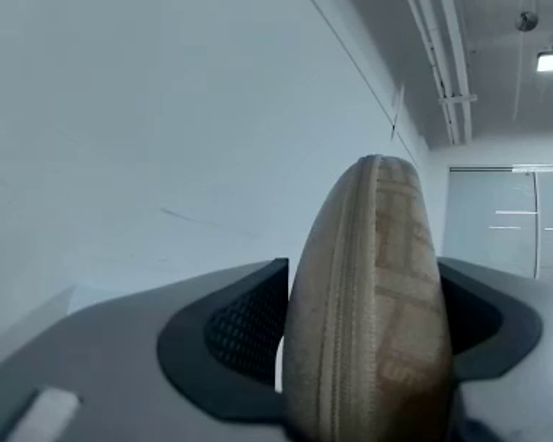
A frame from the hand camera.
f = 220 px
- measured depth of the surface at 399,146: 5.1 ft
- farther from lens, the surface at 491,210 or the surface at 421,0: the surface at 491,210
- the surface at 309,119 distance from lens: 2.8 ft
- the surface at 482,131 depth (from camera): 5.8 ft
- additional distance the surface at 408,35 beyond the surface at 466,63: 1.3 ft
